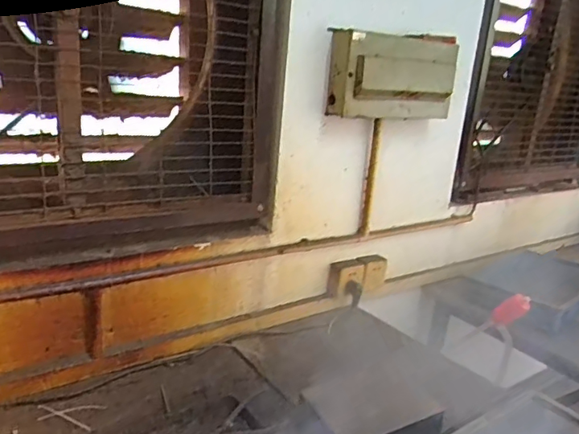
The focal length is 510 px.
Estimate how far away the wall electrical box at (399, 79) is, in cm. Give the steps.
Edges: (328, 73), (455, 73)
Actual span ≈ 30.3 cm
Apparent span = 455 - 328 = 127 px
Depth = focal length · actual span / apparent span = 510 · 30.3 / 127 = 121.7 cm
